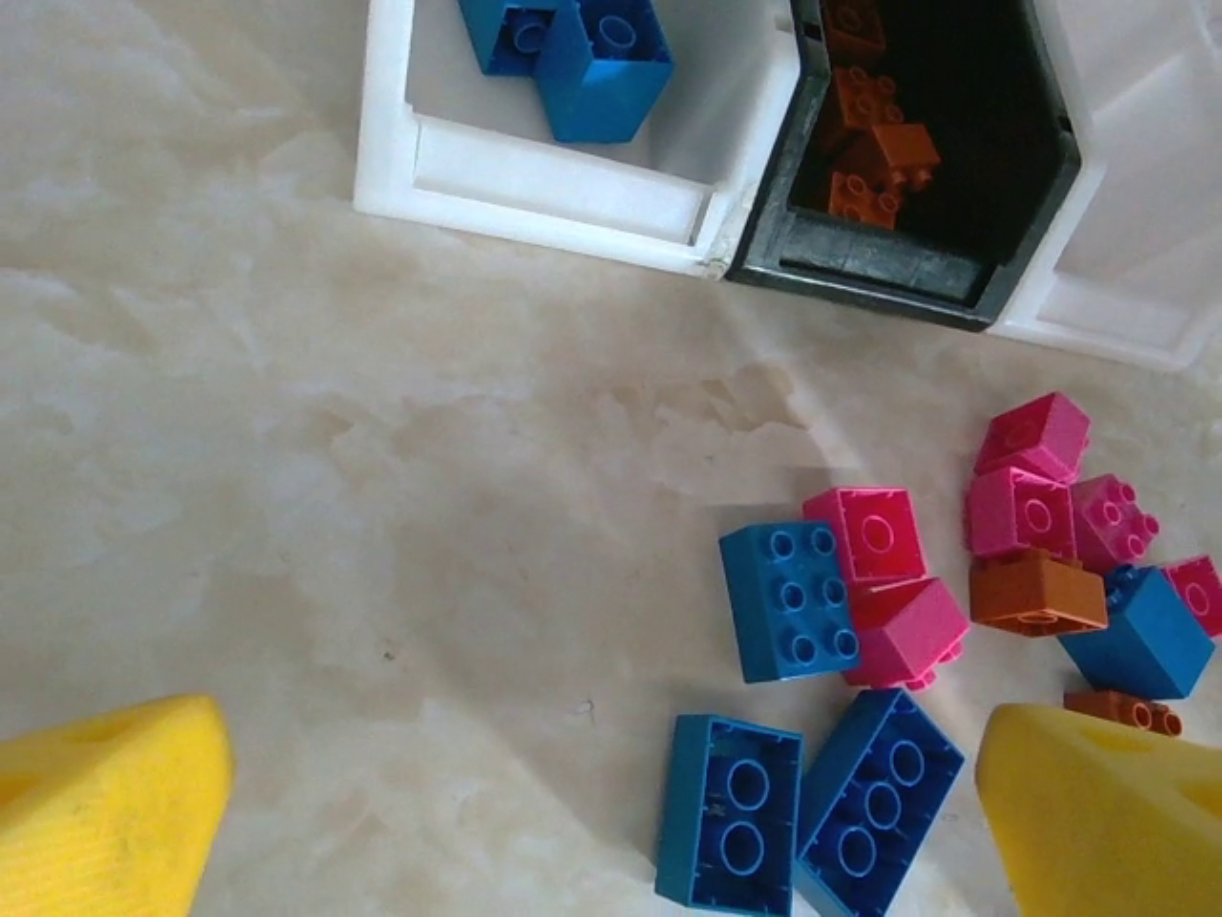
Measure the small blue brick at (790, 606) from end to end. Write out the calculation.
Actual span: about 4.6 cm
Edges: (776, 525), (803, 675)
Span in pixels = sqrt((803 - 776)^2 + (675 - 525)^2) = 152 px
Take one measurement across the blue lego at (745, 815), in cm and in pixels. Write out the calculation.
Actual span: about 3.5 cm
Edges: (665, 809), (794, 819)
Span in pixels = sqrt((794 - 665)^2 + (819 - 809)^2) = 129 px
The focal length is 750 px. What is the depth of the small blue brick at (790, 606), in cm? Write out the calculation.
Distance = focal length * actual span / span in pixels = 750 * 4.6 / 152 = 22.7 cm
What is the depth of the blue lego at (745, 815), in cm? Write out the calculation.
Distance = focal length * actual span / span in pixels = 750 * 3.5 / 129 = 20.3 cm
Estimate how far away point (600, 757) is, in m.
0.21
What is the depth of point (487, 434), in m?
0.23
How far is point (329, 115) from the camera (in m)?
0.25
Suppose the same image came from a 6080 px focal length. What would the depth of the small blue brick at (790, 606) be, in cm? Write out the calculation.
Distance = focal length * actual span / span in pixels = 6080 * 4.6 / 152 = 184.0 cm
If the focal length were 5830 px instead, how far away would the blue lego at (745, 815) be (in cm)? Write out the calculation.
Distance = focal length * actual span / span in pixels = 5830 * 3.5 / 129 = 158.2 cm
